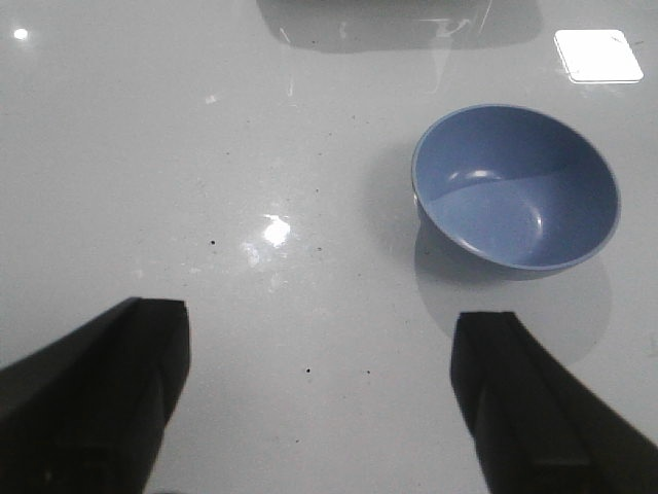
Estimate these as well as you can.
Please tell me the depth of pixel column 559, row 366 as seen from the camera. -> Around 3.5 inches
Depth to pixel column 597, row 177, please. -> Around 13.6 inches
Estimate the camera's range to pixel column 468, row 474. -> Around 11.5 inches
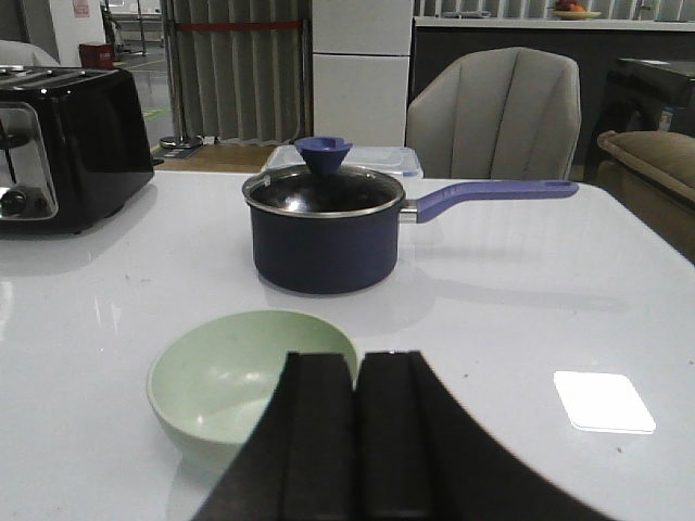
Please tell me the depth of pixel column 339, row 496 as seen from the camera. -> Around 2.9 inches
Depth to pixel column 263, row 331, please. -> Around 16.4 inches
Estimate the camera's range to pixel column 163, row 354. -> Around 14.4 inches
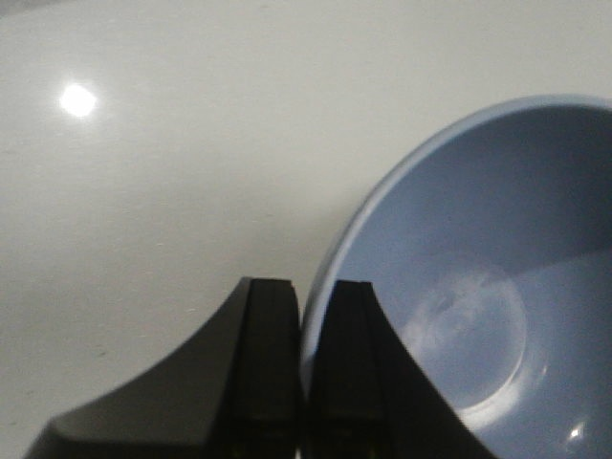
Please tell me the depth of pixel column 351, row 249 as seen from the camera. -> Around 5.7 inches
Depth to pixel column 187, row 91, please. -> Around 12.0 inches
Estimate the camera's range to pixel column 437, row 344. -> Around 6.5 inches
